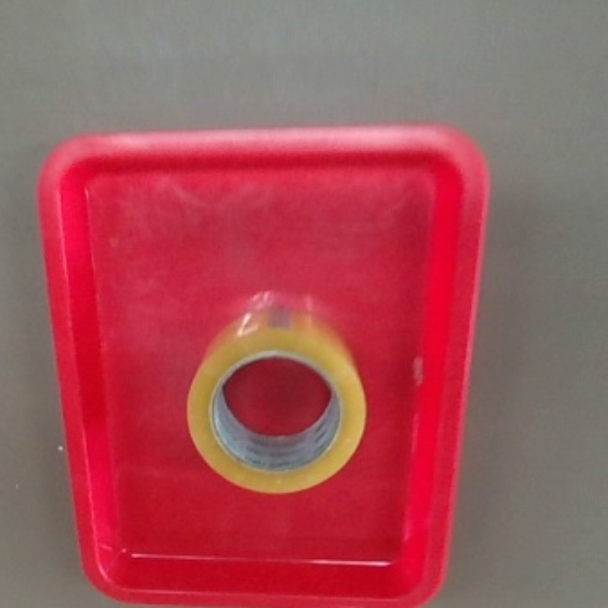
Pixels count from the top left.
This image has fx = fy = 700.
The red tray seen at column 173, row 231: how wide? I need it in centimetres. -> 26.7 cm
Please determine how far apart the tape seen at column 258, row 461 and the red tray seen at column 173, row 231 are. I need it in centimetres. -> 16.0 cm
